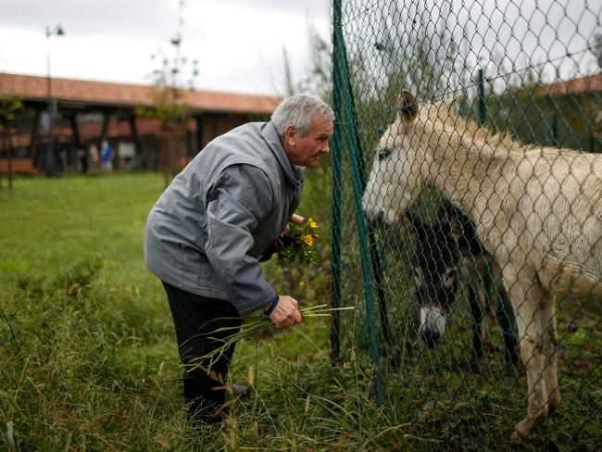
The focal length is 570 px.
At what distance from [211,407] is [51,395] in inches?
35.2

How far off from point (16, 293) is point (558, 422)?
4.35m

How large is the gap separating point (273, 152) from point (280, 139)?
0.34ft

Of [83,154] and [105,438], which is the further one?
[83,154]

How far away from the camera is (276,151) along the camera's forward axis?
9.95ft

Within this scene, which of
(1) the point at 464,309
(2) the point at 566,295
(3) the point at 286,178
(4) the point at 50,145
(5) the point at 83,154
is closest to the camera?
(2) the point at 566,295

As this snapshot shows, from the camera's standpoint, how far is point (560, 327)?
16.6 feet

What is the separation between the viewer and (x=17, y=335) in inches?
154

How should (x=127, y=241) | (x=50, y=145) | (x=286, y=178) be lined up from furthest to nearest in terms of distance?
(x=50, y=145)
(x=127, y=241)
(x=286, y=178)

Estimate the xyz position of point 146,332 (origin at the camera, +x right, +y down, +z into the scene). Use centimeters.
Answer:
(-139, 97, 512)

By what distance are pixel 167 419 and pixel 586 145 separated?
22.0ft

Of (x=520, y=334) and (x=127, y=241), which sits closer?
(x=520, y=334)

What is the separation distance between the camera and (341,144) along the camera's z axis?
393 centimetres

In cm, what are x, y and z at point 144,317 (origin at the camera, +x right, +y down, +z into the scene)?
(-147, 85, 530)

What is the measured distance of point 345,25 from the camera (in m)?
3.71

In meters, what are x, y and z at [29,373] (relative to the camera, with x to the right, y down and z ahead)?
(-1.59, 0.86, 3.32)

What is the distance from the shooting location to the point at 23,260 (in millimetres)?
7145

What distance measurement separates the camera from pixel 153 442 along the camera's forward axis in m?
2.80

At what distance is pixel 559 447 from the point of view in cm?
287

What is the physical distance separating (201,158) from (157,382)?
1.61 meters

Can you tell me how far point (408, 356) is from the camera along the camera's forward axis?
3961mm

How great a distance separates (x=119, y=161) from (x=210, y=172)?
31109mm

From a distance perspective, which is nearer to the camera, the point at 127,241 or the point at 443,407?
the point at 443,407
